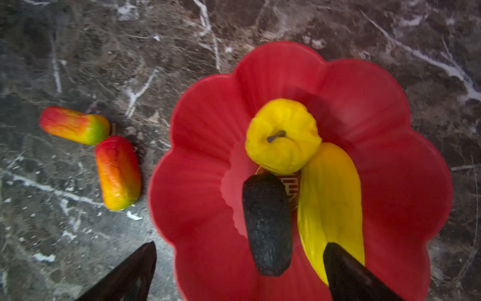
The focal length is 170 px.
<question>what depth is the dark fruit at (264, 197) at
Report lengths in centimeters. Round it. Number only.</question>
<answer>15</answer>
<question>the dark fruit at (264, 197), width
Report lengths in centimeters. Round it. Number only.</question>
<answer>4</answer>
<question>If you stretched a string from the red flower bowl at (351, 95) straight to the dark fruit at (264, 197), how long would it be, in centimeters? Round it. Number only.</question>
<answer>12</answer>
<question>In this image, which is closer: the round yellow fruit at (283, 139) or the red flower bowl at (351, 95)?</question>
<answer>round yellow fruit</answer>
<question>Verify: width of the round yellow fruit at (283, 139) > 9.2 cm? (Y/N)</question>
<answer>N.</answer>
